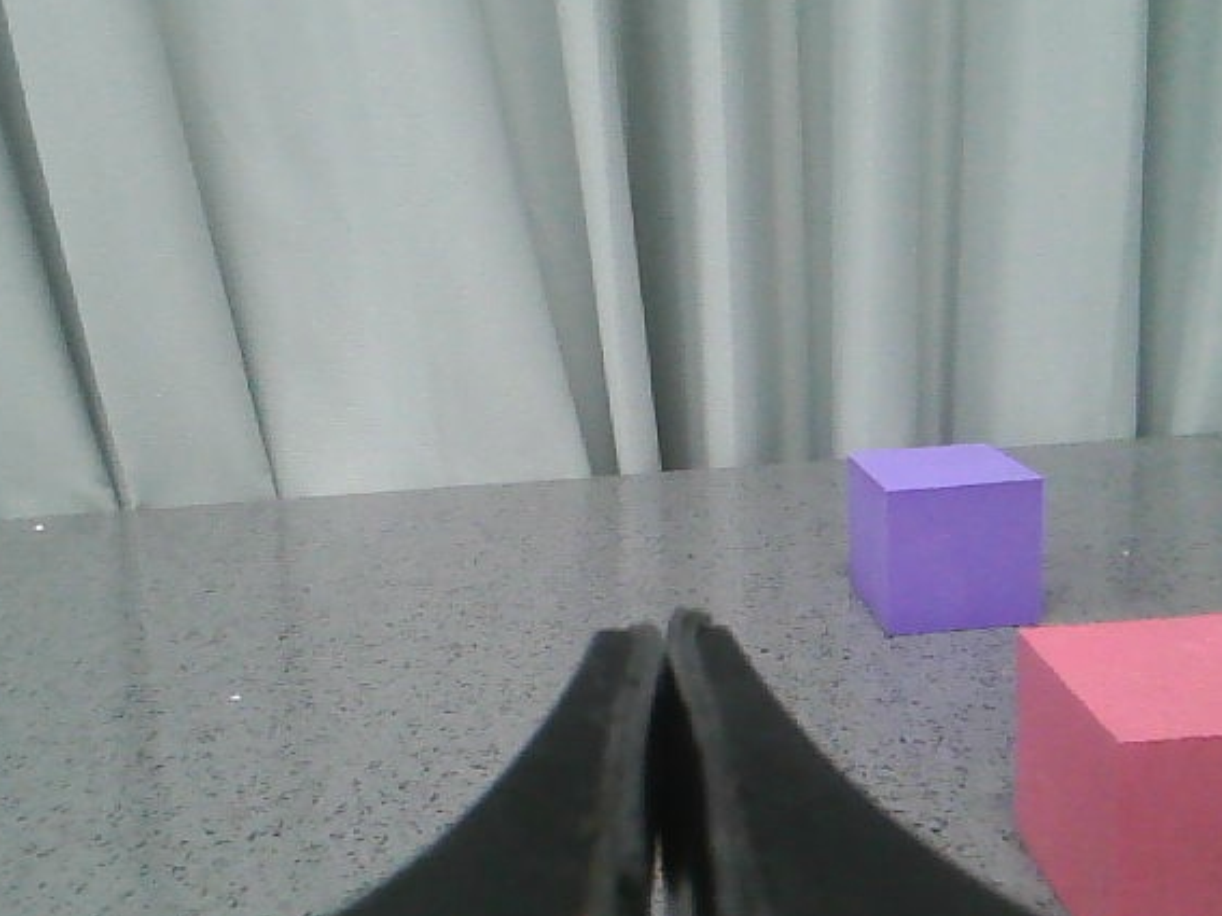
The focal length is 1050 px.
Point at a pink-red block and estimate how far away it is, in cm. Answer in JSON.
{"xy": [1182, 742], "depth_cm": 22.1}
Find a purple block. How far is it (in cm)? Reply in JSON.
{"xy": [947, 520], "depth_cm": 40.4}
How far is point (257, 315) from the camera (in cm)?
65.2
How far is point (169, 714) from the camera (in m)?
0.39
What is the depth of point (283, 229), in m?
0.64
